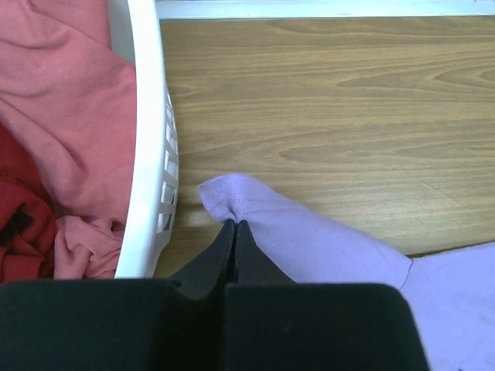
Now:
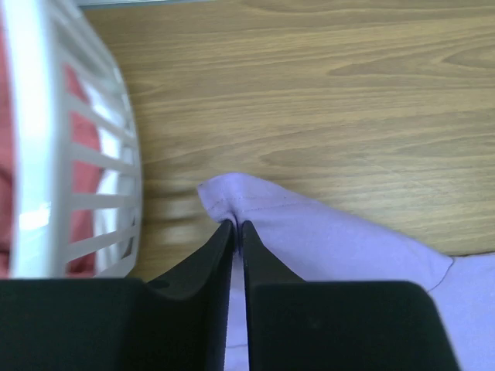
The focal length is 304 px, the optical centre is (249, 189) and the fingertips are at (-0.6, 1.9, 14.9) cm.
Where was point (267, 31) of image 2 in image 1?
[288, 47]
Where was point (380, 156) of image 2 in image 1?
[382, 156]
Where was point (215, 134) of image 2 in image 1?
[241, 132]
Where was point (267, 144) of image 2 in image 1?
[286, 142]
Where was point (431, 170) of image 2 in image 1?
[425, 169]
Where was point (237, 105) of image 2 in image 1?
[261, 108]
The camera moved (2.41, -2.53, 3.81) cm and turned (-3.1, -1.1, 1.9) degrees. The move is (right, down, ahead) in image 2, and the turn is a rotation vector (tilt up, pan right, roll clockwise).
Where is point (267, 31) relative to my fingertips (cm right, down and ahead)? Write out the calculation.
In image 1: (288, 47)
Lens distortion: small
Corrected for the turn = (288, 47) rotated by (3.1, 1.1, -1.9) degrees = (290, 25)
Shift in x = 290 − 267 = 23 px
Pixels from centre = 290 − 249 = 41 px
Depth = (focal length × move right − pixels from centre × move ahead) ÷ shift = (304 × 2.41 − 41 × 3.81) ÷ 23 = (732.64 − 156.21) ÷ 23 = 576.43 ÷ 23 = 25.1 cm
Right of the camera ≈ 1.5 cm
Down from the camera ≈ -13.2 cm
Offset = (right, down, depth) − fingertips = (1.5, -13.2, 25.1) − (-0.6, 1.9, 14.9) = (2.1, -15.1, 10.2) cm
Between the fingers? no
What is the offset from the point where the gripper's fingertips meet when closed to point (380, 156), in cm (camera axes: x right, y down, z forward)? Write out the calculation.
In image 1: (382, 156)
Lens distortion: small
Corrected for the turn = (382, 156) rotated by (3.1, 1.1, -1.9) degrees = (389, 134)
Shift in y = 134 − 156 = -22 px
Pixels from centre = 134 − 189 = -55 px
Depth = (focal length × move down − pixels from centre × move ahead) ÷ shift = (304 × (-2.53) − (-55) × 3.81) ÷ (-22) = (-769.12 − (-209.55)) ÷ (-22) = -559.57 ÷ (-22) = 25.4 cm
Right of the camera ≈ 11.1 cm
Down from the camera ≈ -2.8 cm
Offset = (right, down, depth) − fingertips = (11.1, -2.8, 25.4) − (-0.6, 1.9, 14.9) = (11.7, -4.7, 10.5) cm
Between the fingers? no
